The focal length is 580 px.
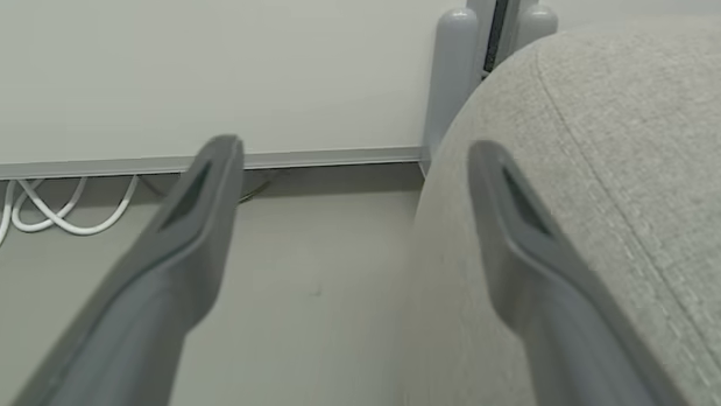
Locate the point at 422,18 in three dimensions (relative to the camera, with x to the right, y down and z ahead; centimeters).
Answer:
(5.7, -17.2, 51.8)

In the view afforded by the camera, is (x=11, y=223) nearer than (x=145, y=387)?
No

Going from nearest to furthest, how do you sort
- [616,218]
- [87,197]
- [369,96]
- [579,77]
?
1. [616,218]
2. [579,77]
3. [369,96]
4. [87,197]

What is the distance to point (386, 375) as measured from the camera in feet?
1.677

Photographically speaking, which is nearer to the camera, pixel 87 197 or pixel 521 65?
pixel 521 65

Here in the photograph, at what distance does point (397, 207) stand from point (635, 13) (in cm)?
32.4

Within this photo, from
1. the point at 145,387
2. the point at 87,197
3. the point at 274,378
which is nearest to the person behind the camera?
the point at 145,387

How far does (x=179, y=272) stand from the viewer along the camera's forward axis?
0.260 ft

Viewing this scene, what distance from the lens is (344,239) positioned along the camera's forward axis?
0.624 m

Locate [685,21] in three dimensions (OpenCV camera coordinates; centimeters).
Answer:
(15.7, -8.7, 26.4)

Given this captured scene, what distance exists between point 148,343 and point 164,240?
0.62 inches

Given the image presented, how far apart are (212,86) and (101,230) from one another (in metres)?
0.209

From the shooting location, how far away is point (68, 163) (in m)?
0.571

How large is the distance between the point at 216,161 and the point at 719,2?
0.621 m

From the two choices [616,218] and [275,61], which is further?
[275,61]

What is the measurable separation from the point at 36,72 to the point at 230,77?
17.1 cm

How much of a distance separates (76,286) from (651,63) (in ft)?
1.754

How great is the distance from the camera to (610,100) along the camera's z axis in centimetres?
21.4

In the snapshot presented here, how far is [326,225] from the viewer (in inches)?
25.16

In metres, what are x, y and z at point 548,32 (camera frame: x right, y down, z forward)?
(0.183, -0.167, 0.542)

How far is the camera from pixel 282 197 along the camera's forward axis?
2.201 ft

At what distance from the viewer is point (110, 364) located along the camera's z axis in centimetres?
6.7

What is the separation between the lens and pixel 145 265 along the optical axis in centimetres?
7.8
